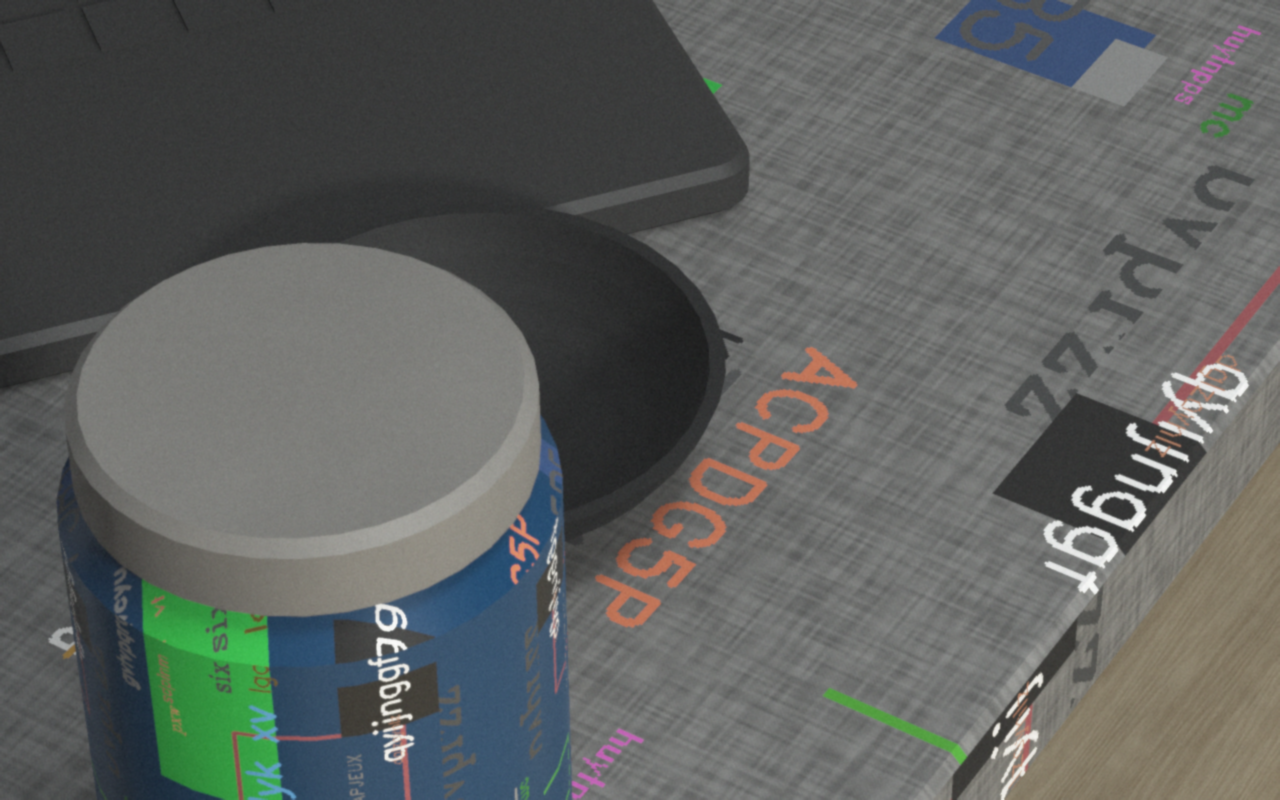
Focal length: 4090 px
Of the jar at (316,538) and the surface at (629,55), which is a longer way from the camera? Answer: The surface at (629,55)
Where along the depth axis is the surface at (661,305), counting from the camera? (in inches) Answer: 30.9 inches
How much distance lies between the jar at (316,538) and the surface at (661,305), point to point? (in inches) Answer: 9.2 inches
Give the depth of the surface at (485,626) relative to the camera. (in inches) Answer: 22.8 inches
From this vantage point, how far off is the surface at (365,688)? (in inches) Answer: 22.6 inches
Okay, the surface at (497,431) versus the surface at (455,139): which one's closer to the camera? Answer: The surface at (497,431)
